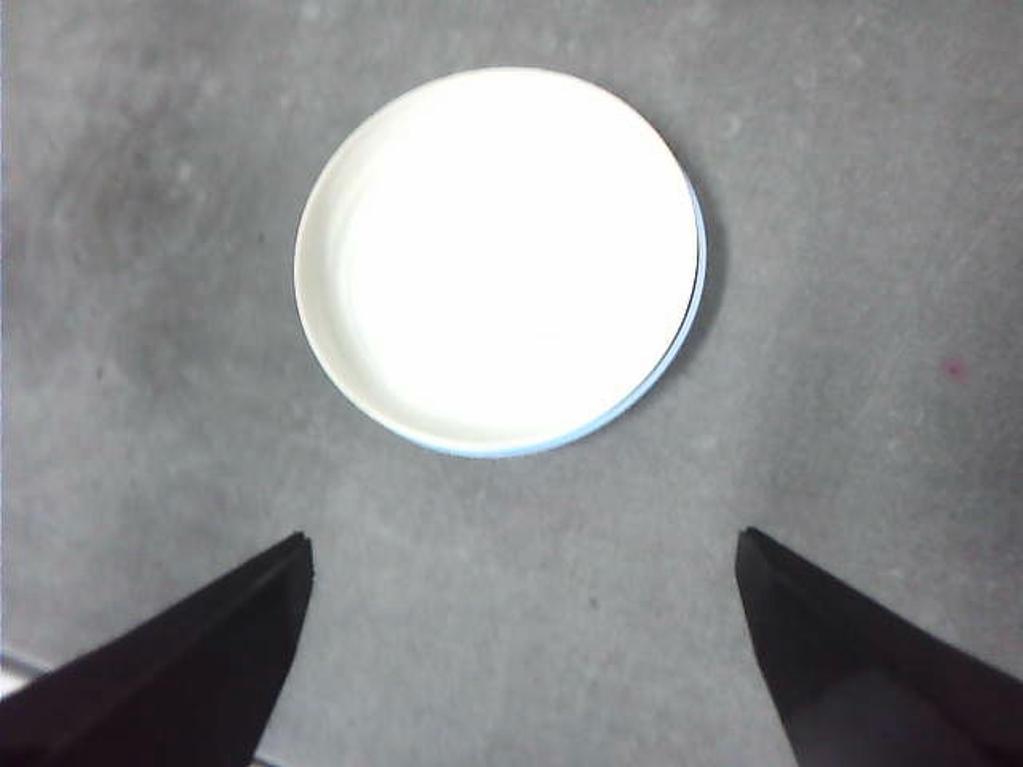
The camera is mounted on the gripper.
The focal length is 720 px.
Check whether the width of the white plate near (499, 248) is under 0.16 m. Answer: No
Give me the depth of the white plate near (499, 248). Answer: 39.2 cm, roughly.
